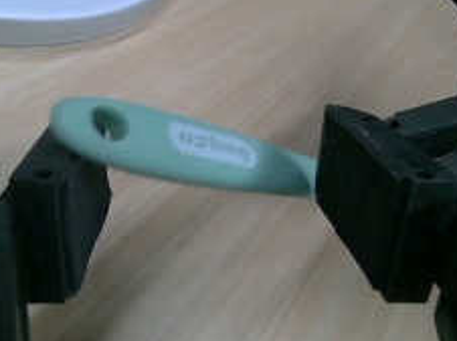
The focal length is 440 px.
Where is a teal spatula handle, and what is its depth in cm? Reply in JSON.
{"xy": [130, 136], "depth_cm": 8.3}
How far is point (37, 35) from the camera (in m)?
0.149
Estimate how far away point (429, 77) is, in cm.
31.4
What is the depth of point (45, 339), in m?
0.107
